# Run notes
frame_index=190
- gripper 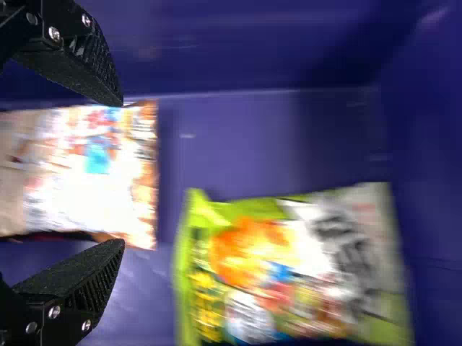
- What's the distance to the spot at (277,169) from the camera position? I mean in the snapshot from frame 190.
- 0.344 m
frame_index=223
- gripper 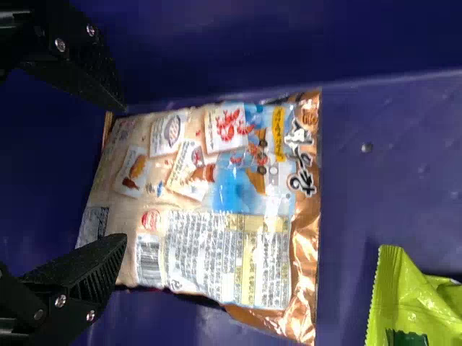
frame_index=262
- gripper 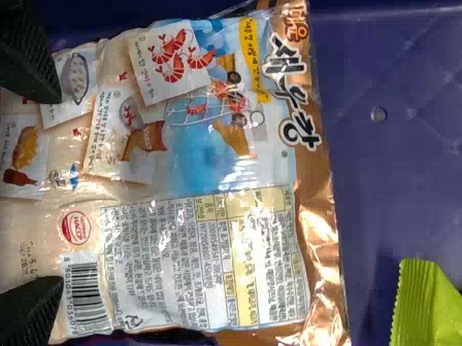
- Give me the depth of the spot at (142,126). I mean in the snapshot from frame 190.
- 0.322 m
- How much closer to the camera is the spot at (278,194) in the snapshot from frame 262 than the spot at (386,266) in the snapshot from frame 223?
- 0.028 m
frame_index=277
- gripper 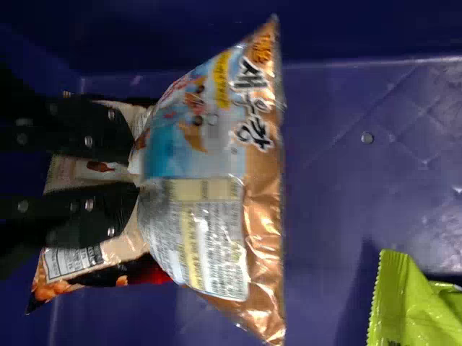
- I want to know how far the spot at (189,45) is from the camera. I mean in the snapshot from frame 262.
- 0.161 m
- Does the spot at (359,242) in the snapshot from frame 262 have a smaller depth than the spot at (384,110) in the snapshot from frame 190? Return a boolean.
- true
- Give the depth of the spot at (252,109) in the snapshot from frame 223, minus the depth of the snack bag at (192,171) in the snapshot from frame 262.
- 0.061 m
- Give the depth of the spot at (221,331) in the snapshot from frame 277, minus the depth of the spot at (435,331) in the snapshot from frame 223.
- 0.048 m
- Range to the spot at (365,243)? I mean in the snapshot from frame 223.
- 0.202 m
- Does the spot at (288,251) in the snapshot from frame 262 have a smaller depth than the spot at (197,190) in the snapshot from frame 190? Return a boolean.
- true
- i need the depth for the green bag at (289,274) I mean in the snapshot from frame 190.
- 0.288 m
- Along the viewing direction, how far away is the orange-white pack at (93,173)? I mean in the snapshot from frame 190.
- 0.302 m
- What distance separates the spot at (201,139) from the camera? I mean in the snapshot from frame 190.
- 0.352 m
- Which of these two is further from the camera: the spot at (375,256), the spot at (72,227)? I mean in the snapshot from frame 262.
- the spot at (375,256)
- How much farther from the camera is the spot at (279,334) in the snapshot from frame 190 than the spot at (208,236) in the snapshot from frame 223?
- 0.087 m
